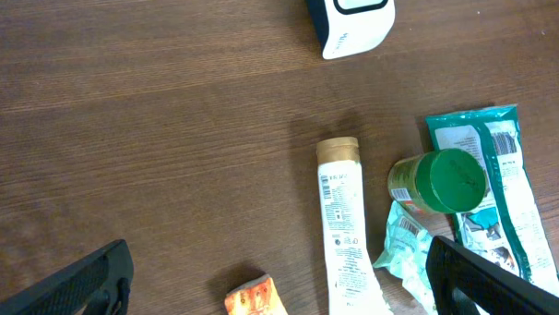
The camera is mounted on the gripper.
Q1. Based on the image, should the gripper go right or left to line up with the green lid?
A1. right

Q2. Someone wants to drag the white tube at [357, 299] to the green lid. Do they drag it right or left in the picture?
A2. right

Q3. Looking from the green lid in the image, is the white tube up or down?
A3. down

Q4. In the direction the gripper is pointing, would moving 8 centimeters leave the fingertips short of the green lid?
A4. yep

